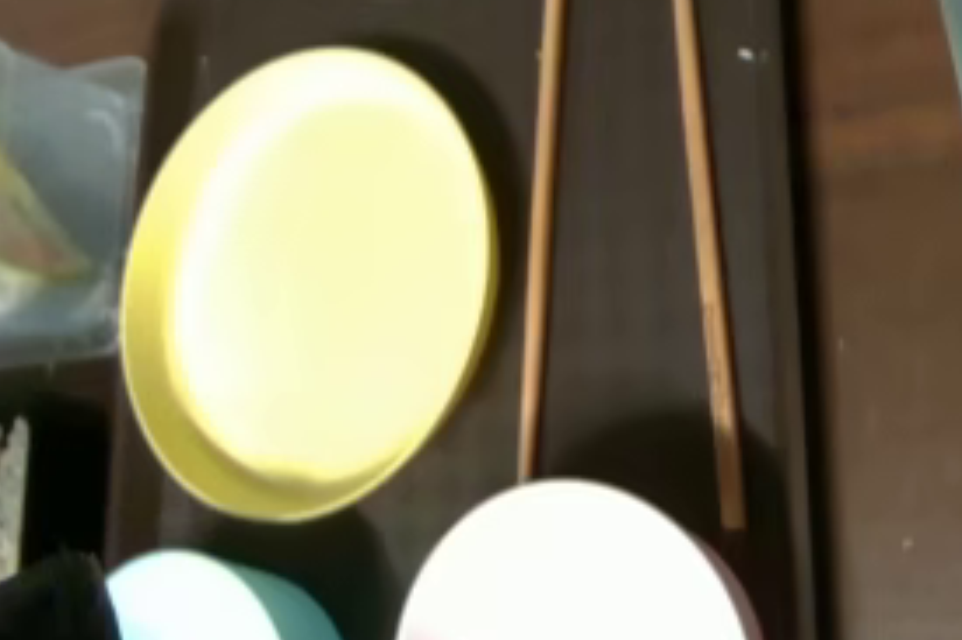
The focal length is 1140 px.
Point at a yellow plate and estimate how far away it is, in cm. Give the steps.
Pixel: (309, 253)
Opposite edges: (309, 54), (309, 515)
Size in the image = 515 - 54 = 461 px
True size ≈ 18.1 cm
Depth = focal length * true size / size in the image = 1140 * 18.1 / 461 = 44.8 cm
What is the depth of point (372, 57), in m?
0.441
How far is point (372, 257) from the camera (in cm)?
44.4
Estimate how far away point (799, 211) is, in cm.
37.8
